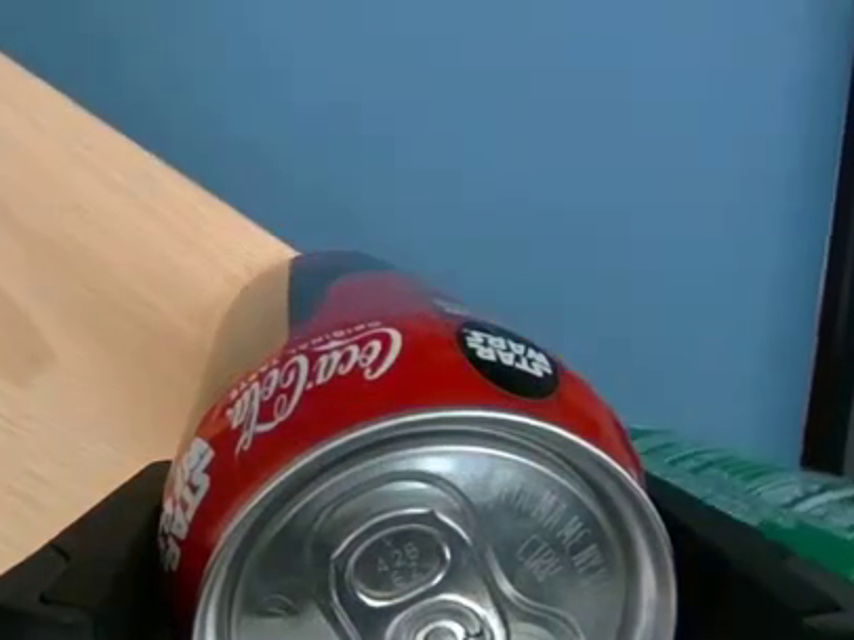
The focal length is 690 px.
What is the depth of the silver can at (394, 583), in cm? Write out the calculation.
Physical size ≈ 5.3 cm
Edge pixels: (202, 583), (672, 583)
Size in pixels = 672 - 202 = 470 px
Depth = focal length × physical size / size in pixels = 690 × 5.3 / 470 = 7.8 cm
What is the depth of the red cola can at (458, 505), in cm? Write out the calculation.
Physical size ≈ 5.6 cm
Edge pixels: (165, 505), (651, 505)
Size in pixels = 651 - 165 = 486 px
Depth = focal length × physical size / size in pixels = 690 × 5.6 / 486 = 8.0 cm
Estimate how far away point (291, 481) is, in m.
0.07
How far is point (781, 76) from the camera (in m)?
0.26
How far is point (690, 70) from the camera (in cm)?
25.2
